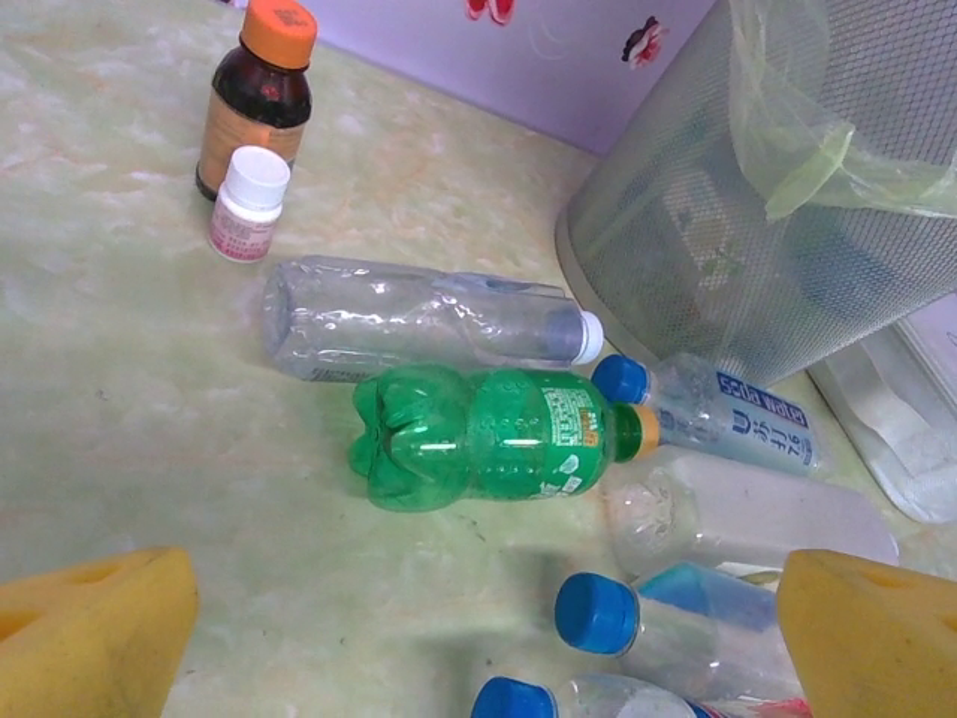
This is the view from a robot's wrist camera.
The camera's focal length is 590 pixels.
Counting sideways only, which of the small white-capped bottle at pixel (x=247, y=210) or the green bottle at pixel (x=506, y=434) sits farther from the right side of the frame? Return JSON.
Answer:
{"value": "the small white-capped bottle"}
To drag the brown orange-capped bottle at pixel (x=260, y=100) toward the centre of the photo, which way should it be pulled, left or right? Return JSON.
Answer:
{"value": "right"}
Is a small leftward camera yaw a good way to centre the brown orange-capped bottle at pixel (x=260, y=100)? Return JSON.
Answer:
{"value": "yes"}
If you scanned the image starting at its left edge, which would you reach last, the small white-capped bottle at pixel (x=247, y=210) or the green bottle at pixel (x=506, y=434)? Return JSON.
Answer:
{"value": "the green bottle"}
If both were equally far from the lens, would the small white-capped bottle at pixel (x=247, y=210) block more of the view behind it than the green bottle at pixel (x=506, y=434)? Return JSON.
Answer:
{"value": "no"}
